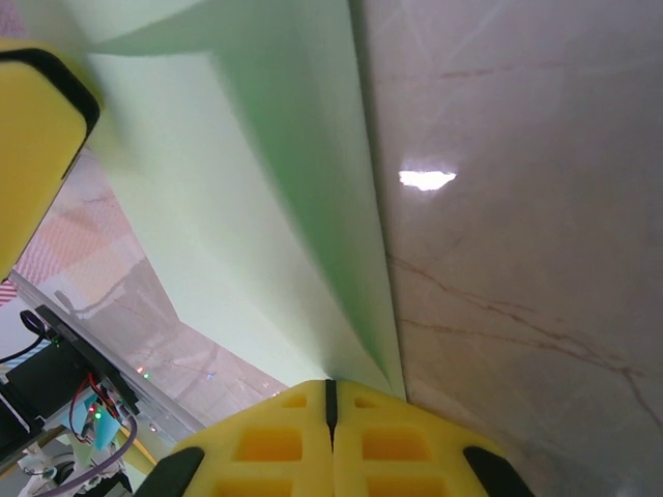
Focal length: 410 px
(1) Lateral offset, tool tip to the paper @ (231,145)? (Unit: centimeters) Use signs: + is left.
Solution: 1.8
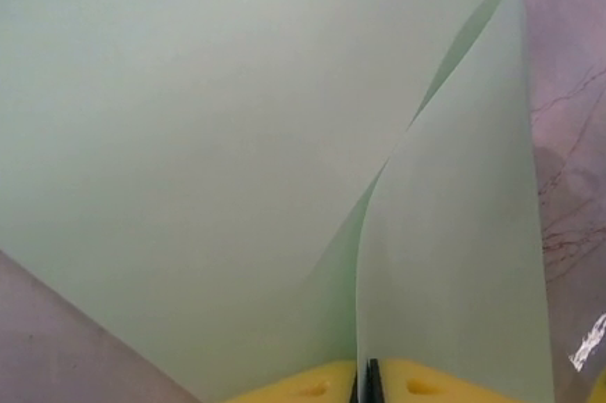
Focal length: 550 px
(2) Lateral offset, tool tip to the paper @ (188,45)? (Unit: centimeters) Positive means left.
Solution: 2.7
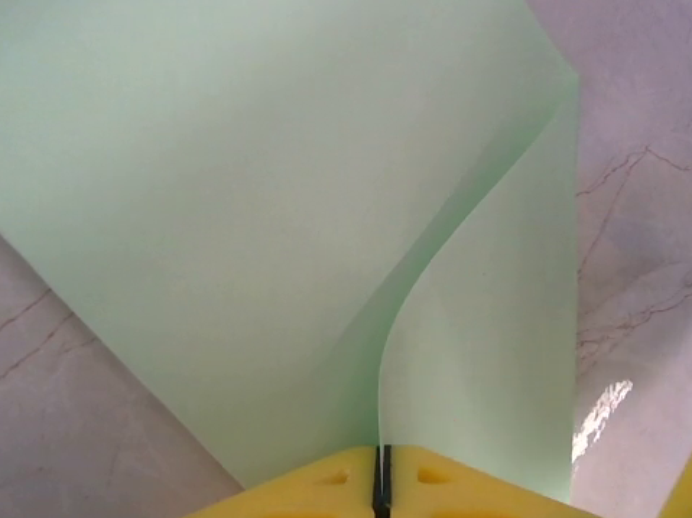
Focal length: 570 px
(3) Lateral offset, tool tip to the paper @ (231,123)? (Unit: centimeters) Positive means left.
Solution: 2.2
